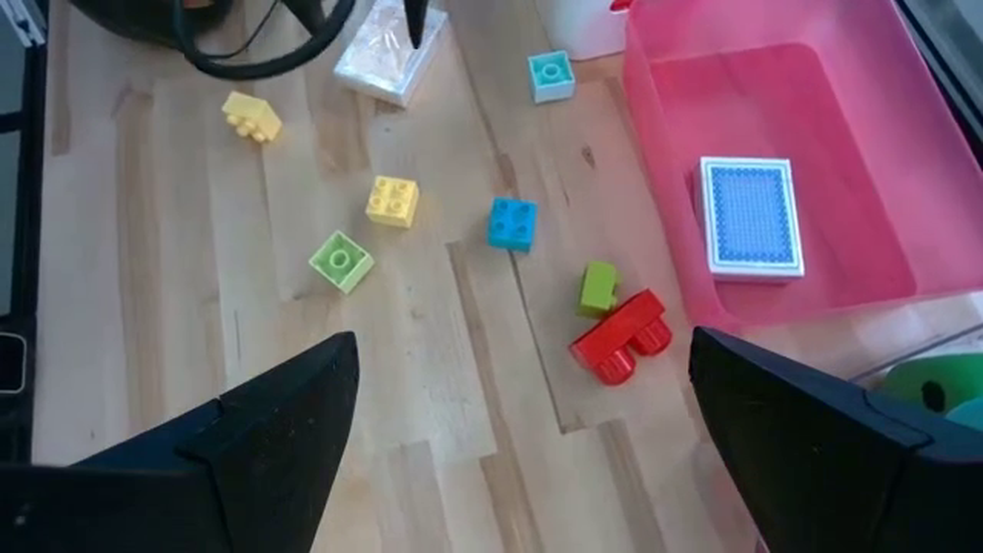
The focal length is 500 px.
Would the blue four-stud block at pixel (513, 212) go between two walls 7 centimeters apart? Yes or no? Yes
So how far away from us is the yellow block at pixel (251, 115) in this picture? A rough figure will do. Tell me briefly. Roughly 39 centimeters.
teleop here, will the teal-topped block at pixel (550, 69) fit between the pads at 5.5 centimeters open? Yes or no? Yes
I'm about to grab the small olive-green block at pixel (343, 261). How wide is it? A rough figure will do. Tell me briefly. Best guess: 4 centimeters.
From where this photo was taken, how far away is the teal-topped block at pixel (550, 69)? A rough figure will do. Tell me briefly. 40 centimeters.
How far off is the blue four-stud block at pixel (513, 212) from whoever took this picture? A rough figure will do. Tell me briefly. Approximately 37 centimeters.
